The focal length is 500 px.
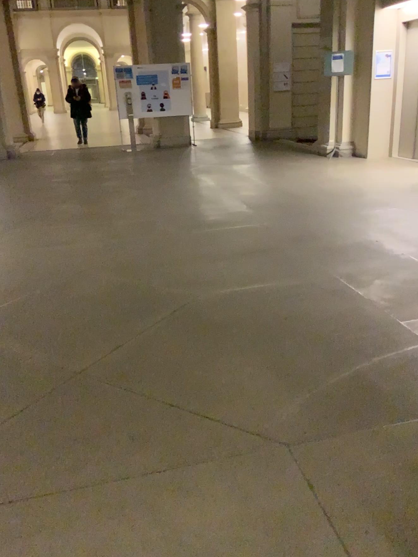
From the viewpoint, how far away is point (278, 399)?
2.28 meters

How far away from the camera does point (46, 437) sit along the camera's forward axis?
212 centimetres

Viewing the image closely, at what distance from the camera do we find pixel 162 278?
150 inches

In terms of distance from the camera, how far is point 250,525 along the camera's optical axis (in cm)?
164

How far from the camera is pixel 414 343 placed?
106 inches

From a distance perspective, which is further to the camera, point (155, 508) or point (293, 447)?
point (293, 447)

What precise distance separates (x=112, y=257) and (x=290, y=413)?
2.57 m

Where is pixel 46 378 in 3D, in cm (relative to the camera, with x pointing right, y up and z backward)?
(-82, -51, -256)

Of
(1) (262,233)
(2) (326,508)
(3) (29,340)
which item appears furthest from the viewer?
(1) (262,233)

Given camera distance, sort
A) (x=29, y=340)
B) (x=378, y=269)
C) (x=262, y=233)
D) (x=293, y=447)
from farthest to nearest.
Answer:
(x=262, y=233) → (x=378, y=269) → (x=29, y=340) → (x=293, y=447)

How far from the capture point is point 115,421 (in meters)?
2.20

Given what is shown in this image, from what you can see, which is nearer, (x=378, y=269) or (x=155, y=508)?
(x=155, y=508)

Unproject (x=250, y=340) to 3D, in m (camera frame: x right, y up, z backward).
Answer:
(0.23, -0.35, -2.83)

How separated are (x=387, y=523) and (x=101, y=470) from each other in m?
1.03

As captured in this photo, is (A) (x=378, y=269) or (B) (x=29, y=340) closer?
(B) (x=29, y=340)

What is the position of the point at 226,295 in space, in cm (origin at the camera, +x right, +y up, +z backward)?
(12, -12, -345)

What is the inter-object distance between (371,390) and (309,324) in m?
0.72

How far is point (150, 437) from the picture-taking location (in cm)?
209

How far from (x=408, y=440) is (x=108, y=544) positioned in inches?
46.6

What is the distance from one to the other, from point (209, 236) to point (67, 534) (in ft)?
11.2

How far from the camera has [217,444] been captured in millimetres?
2021

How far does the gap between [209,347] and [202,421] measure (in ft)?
2.14

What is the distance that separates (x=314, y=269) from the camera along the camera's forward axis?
3.82m
